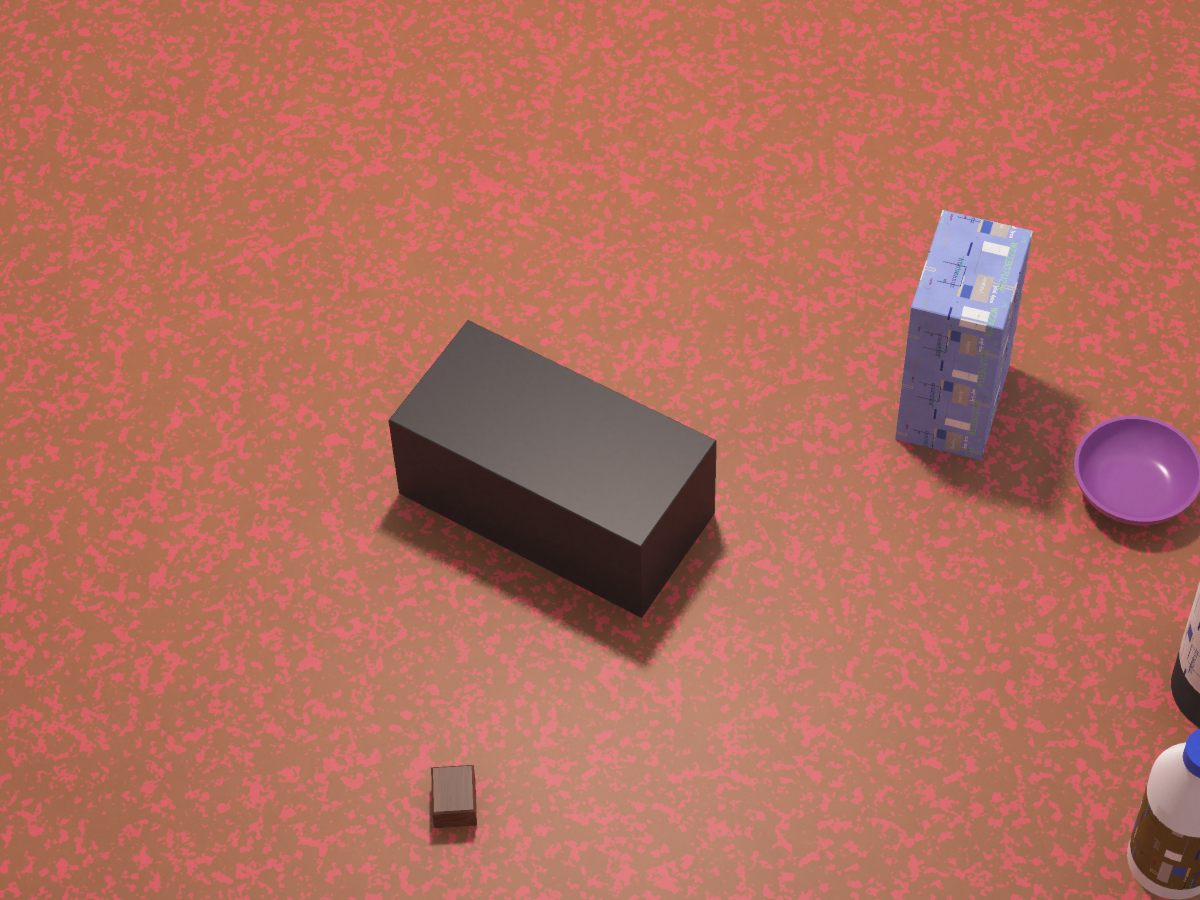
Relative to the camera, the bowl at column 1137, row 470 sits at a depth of 2.04 m.
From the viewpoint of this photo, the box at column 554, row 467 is 1.94 m away.
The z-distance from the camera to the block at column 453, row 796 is 1.88 m.
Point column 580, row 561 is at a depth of 1.97 m.
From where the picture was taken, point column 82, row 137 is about 2.25 m away.
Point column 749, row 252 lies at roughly 2.17 m from the camera.
